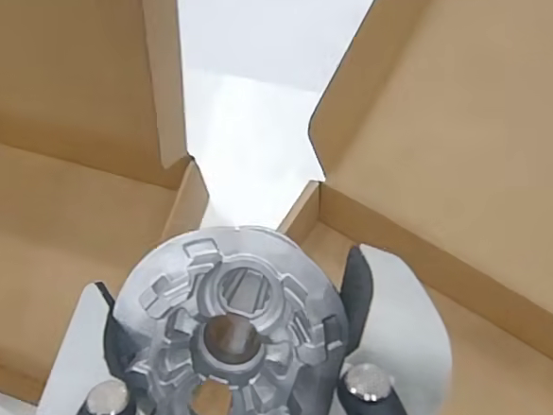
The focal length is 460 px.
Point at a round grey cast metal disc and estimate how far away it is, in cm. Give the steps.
Pixel: (235, 324)
Edges: (130, 363), (344, 314)
Apparent size = sqrt((344 - 130)^2 + (363 - 314)^2) = 220 px
Physical size ≈ 5.5 cm
Distance from the camera = focal length * physical size / apparent size = 460 * 5.5 / 220 = 11.5 cm
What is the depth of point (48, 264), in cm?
40.5
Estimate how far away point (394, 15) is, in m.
0.274
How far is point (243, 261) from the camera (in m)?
0.111
